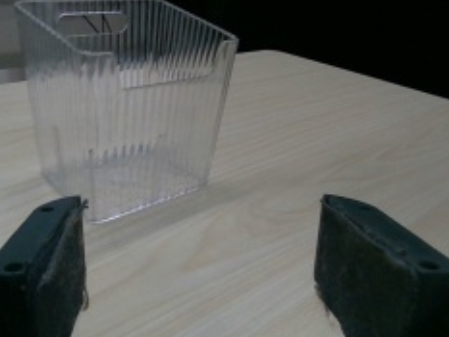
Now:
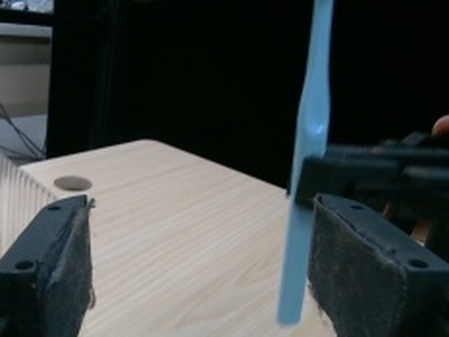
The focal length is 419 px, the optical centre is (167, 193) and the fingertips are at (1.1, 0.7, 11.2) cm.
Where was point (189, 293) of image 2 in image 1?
[330, 160]
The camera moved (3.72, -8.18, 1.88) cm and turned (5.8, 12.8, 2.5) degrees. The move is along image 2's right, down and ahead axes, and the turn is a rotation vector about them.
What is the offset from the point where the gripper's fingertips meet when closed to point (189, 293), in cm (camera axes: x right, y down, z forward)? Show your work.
In image 1: (330, 160)
Lens distortion: small
With the camera's turn undone = (330, 160) rotated by (-5.8, -12.8, -2.5) degrees = (228, 199)
Shift in y = 199 - 293 = -94 px
Pixels from centre = 199 - 193 = 6 px
Depth = (focal length · move down - pixels from centre · move ahead) / shift = (419 · (-8.18) - 6 · 1.88) / (-94) = (-3427.42 - 11.28) / (-94) = -3438.7 / (-94) = 36.6 cm
Right of the camera = (x - centre x) · depth / focal length = (189 - 167) · 36.6 / 419 = 1.9 cm
Down from the camera = (y - centre y) · depth / focal length = (293 - 193) · 36.6 / 419 = 8.7 cm
Offset = (right, down, depth) - fingertips = (1.9, 8.7, 36.6) - (1.1, 0.7, 11.2) = (0.8, 8.0, 25.4) cm
Between the fingers? no
